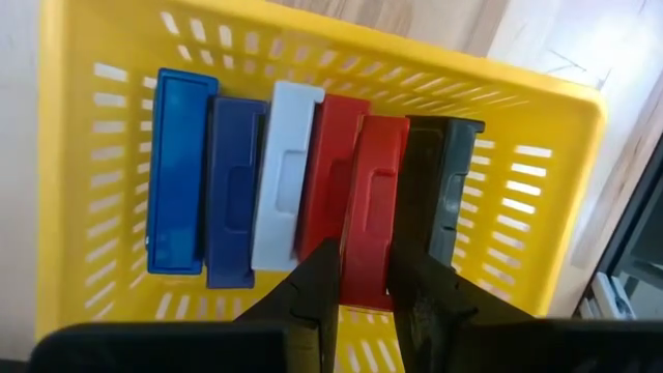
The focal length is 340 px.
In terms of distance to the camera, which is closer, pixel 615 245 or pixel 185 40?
pixel 185 40

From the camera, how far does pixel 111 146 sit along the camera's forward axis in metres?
0.092

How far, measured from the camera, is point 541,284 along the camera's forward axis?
116 mm

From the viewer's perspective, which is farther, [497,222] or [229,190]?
[497,222]

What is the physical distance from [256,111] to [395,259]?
5.9 cm

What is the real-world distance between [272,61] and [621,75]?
183 mm

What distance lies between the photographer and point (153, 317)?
129 mm

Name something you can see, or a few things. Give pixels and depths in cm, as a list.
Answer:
- red block (375,197): 9.1 cm
- tray (104,114): 8.7 cm

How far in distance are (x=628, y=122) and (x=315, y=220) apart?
0.193 meters

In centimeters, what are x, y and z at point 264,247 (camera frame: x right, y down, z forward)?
(-2.1, 1.7, 10.2)

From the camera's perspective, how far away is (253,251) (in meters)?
0.102

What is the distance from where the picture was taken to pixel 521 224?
0.411 feet

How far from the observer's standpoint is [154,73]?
10.6 cm

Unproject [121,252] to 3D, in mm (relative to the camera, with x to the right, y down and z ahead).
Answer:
(-67, 20, 106)

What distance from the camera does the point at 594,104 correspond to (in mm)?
100

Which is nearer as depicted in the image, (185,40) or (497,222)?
(185,40)

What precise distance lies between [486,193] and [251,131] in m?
0.100

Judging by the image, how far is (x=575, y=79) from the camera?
16.8 cm
